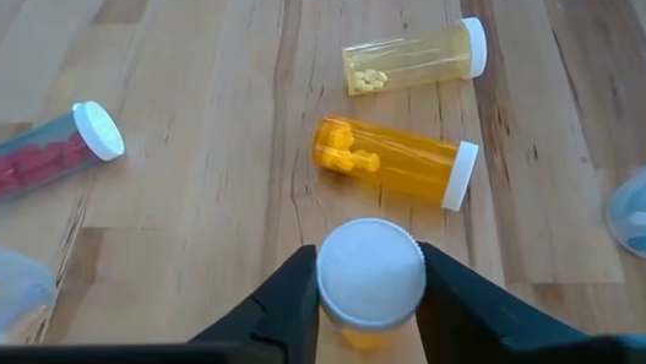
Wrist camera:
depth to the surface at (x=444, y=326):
0.077 m
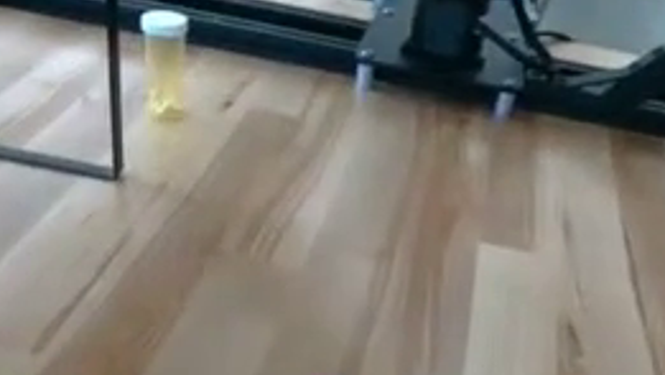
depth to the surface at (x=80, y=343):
0.363 m
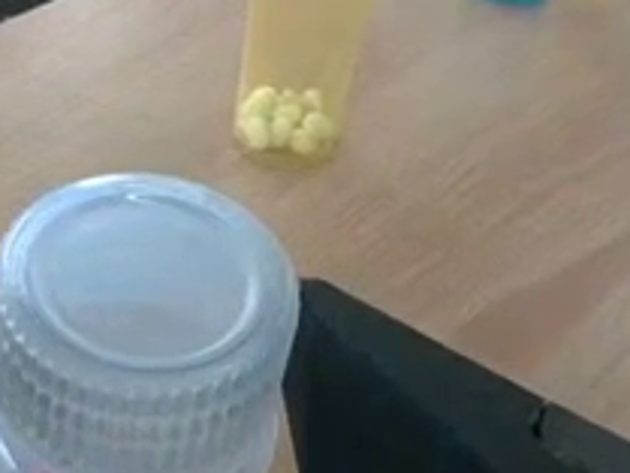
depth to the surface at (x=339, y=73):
0.209 m
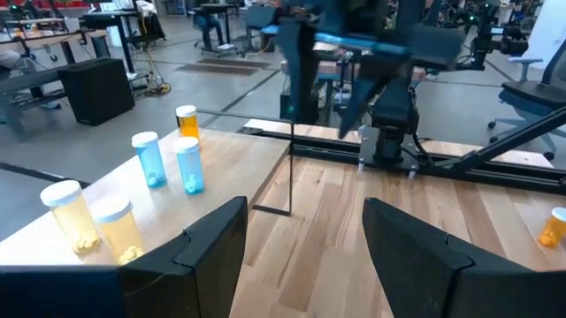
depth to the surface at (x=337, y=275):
0.398 m
